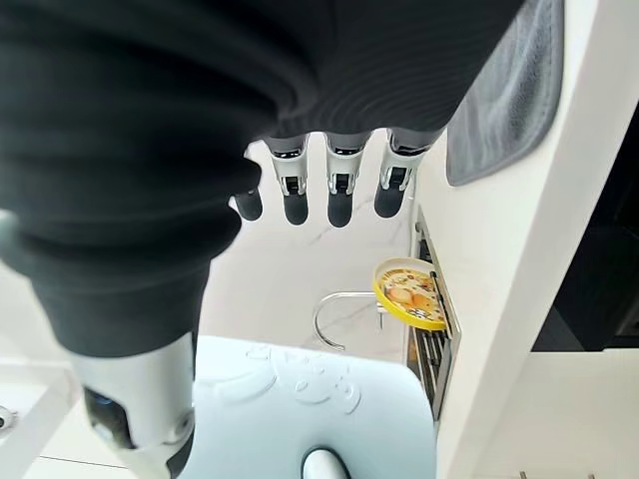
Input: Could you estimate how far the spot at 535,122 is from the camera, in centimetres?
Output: 27.1 centimetres
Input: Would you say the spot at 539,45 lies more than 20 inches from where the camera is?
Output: No
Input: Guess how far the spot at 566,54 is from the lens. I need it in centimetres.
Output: 23.0 centimetres
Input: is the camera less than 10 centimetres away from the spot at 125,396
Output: Yes
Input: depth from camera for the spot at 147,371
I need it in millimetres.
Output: 70 millimetres
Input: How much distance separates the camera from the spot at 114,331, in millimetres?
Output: 65 millimetres
